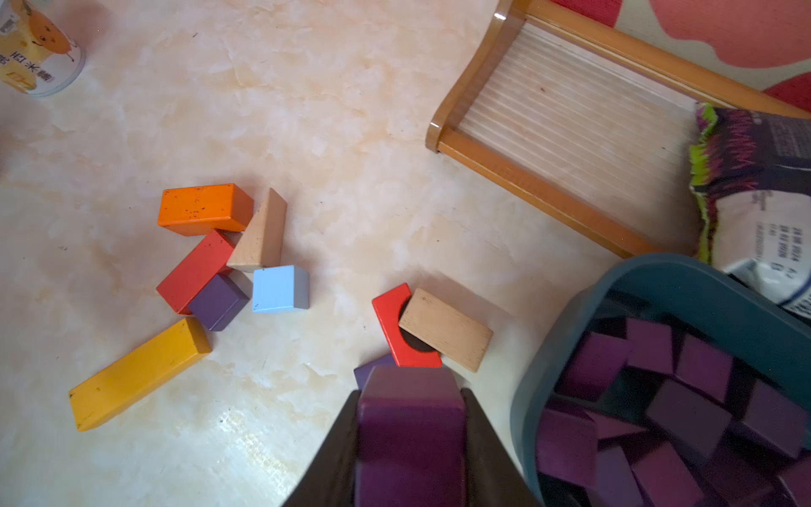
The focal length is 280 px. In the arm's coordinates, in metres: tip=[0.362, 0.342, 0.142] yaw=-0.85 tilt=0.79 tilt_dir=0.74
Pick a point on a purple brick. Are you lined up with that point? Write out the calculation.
Purple brick: at (410, 438)
Where the gripper would land if it went straight down: (409, 405)
Offset right in the image ≈ 0.001 m
Offset up in the image ≈ -0.005 m
Image right, in the arm's axes = (cos(yaw), sin(yaw)) = (cos(-0.85), sin(-0.85)) = (0.660, -0.751)
Image up, in the arm's axes = (-sin(yaw), cos(yaw)) = (0.751, 0.660)
Move = offset right * image right + offset up * image up = 0.001 * (0.660, -0.751) + (-0.005) * (0.751, 0.660) = (-0.003, -0.004) m
New position = tip + move = (0.362, 0.342) + (-0.003, -0.004) = (0.359, 0.338) m
Length of the move = sqrt((-0.003)^2 + (-0.004)^2) = 0.005 m
Lined up (within 0.02 m)? 0.005 < 0.02, so yes
